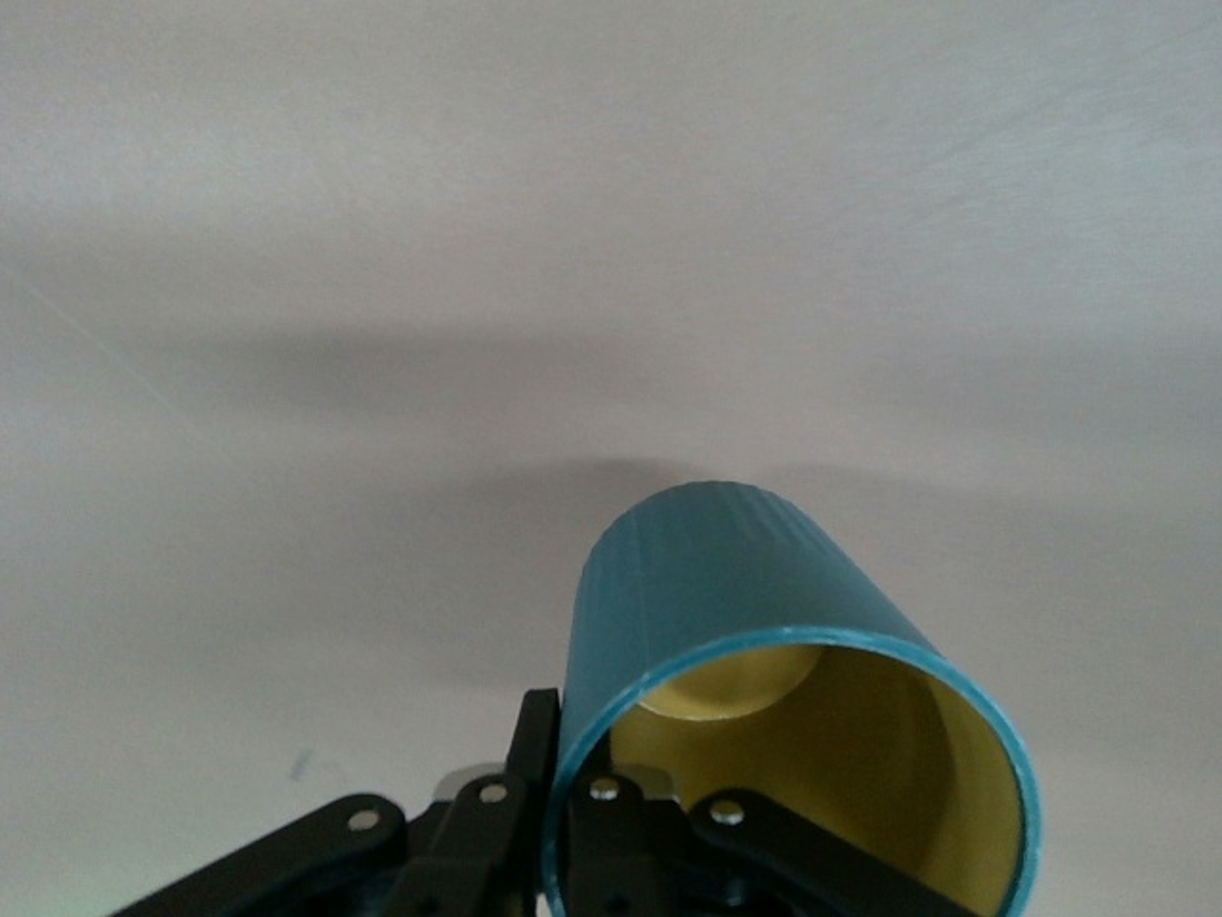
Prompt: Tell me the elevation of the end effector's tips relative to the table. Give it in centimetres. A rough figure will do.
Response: 12 cm

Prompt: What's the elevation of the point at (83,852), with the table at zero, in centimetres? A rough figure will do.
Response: 0 cm

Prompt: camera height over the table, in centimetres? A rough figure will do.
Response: 26 cm

